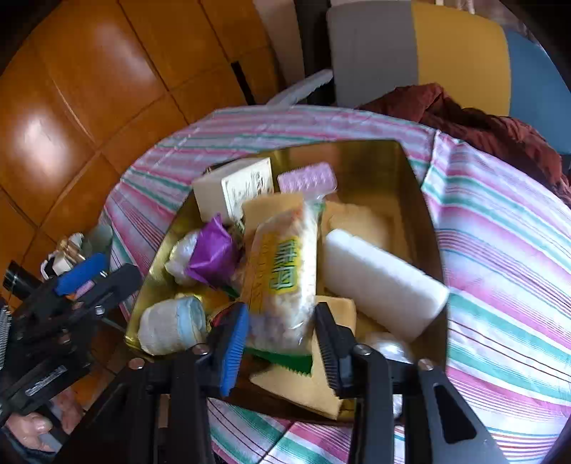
What's the camera's distance to the snack packet @ [282, 271], in cm?
Answer:
12.4
Say the depth of the point at [218, 117]. Answer in cm.
Answer:
61.8
How far is the point at [217, 394] from me, looking through this camera, in cm?
Answer:
6.2
Please estimate how far the snack packet @ [282, 271] lies from the point at [415, 102]. Answer in cm.
Answer:
51.0
The point at [459, 267] and the point at [151, 194]: which one is nearer to the camera?
Answer:
point at [459, 267]
Determine the distance from the point at [276, 119] to the point at [154, 305]. Answer in cm.
Answer:
46.0
Estimate how far from the lens the point at [415, 102] is. Answer in cm.
Answer:
34.1
